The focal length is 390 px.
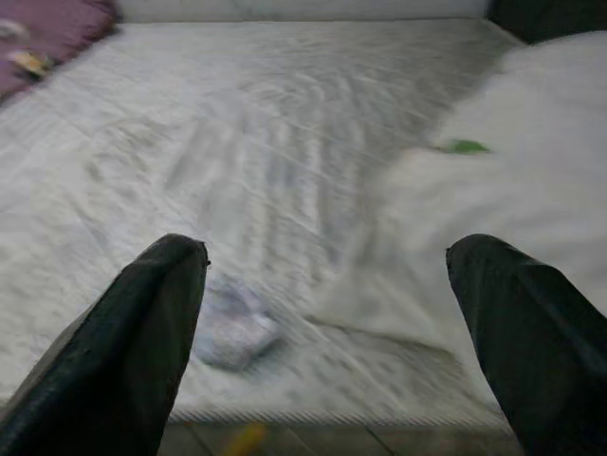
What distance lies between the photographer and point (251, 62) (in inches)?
36.54

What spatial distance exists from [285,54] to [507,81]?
2.156 feet

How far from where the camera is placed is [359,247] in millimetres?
351

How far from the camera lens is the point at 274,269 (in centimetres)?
40.6

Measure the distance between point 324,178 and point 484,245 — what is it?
456 mm

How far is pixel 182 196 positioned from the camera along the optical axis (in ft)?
1.683

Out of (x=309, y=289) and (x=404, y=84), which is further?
(x=404, y=84)

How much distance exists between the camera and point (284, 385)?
12.17 inches

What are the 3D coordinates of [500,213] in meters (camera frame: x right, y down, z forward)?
(0.151, -0.010, 0.293)

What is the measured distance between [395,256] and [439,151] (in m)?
0.103

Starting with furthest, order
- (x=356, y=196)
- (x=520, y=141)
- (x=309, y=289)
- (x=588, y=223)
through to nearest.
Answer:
(x=356, y=196)
(x=309, y=289)
(x=520, y=141)
(x=588, y=223)

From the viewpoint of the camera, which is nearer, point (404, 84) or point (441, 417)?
point (441, 417)

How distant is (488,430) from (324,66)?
812mm

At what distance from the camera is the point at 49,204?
50.9 centimetres

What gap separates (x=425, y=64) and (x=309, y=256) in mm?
683

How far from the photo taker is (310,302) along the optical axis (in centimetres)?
36.3

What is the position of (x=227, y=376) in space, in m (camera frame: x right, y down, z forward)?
(-0.060, 0.122, 0.315)

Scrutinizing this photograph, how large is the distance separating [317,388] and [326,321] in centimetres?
6.0

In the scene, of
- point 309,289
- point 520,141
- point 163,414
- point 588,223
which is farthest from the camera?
point 309,289

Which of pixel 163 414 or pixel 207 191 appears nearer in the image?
pixel 163 414

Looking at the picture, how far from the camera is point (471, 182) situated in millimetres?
312

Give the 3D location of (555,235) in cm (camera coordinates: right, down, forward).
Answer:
(17.9, 0.6, 27.1)

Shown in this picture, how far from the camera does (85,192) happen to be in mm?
529
